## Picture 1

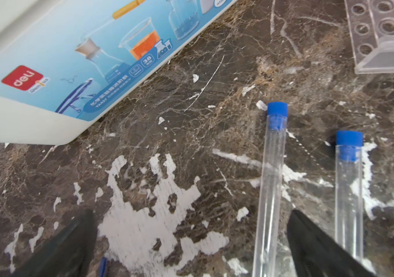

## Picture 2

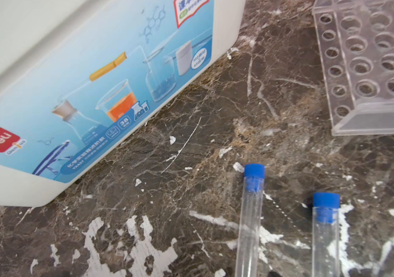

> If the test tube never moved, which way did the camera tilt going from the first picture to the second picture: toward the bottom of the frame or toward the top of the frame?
toward the top of the frame
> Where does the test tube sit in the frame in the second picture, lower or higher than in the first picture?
lower
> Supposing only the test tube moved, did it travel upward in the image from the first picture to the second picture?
no
